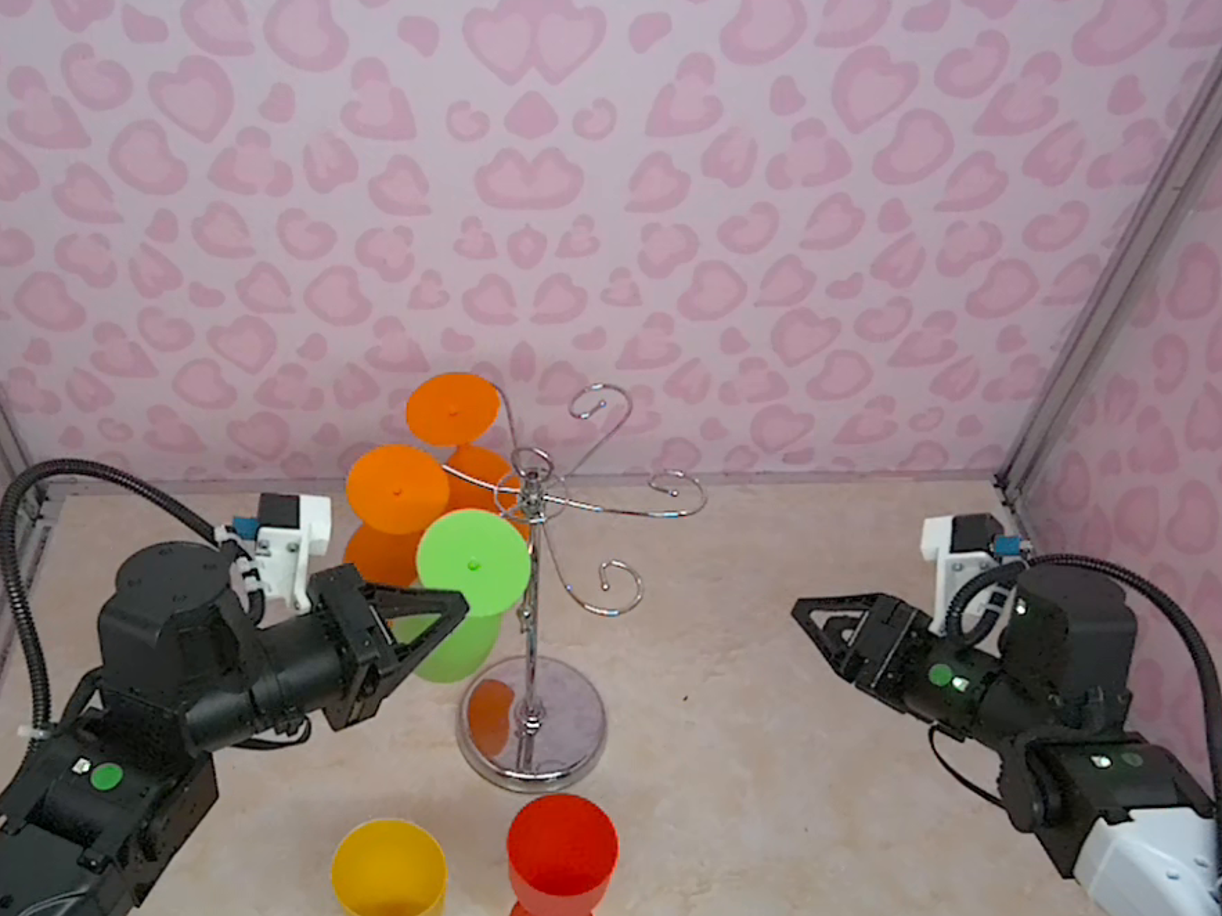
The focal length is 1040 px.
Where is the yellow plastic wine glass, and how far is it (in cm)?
(386, 873), 80.4 cm
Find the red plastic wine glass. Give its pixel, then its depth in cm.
(561, 853), 76.4 cm
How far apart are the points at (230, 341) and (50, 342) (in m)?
0.193
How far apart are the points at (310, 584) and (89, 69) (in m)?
0.579
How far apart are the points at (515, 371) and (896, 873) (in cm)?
63.5
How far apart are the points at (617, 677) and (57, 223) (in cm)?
70.9
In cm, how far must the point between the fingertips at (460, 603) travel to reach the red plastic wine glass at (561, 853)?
22.2
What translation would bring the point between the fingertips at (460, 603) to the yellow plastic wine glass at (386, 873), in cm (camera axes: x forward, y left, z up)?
13.5, 5.8, -21.4
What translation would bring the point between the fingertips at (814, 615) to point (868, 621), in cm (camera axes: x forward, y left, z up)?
-7.0, -1.5, -0.2
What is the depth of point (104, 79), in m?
0.901
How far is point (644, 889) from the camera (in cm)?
91.6
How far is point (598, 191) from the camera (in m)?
0.987
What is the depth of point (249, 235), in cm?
102.1
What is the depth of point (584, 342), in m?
1.119
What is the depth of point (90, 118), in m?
0.930
